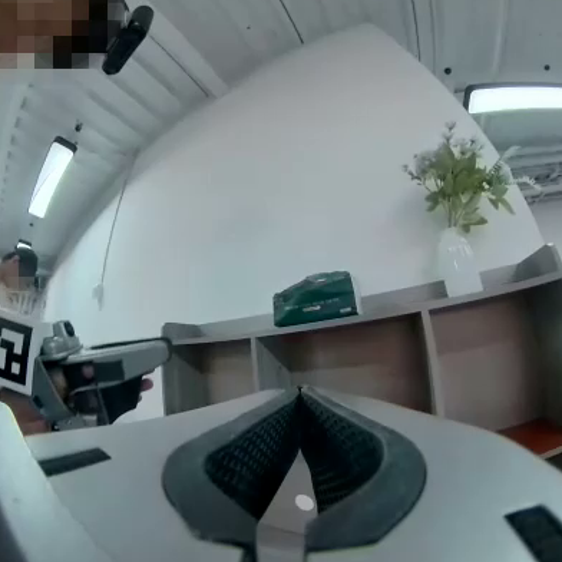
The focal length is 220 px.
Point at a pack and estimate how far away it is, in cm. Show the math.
Position in the image: (317, 298)
Edge pixels: (272, 305), (354, 291)
Apparent size = sqrt((354 - 272)**2 + (305 - 291)**2) = 83 px
Physical size ~ 15.9 cm
Depth = focal length * physical size / apparent size = 220 * 15.9 / 83 = 42.1 cm
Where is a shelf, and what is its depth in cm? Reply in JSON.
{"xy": [473, 298], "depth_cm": 29.2}
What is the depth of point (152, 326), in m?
0.766
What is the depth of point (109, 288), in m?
1.025
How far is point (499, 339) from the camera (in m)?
0.351
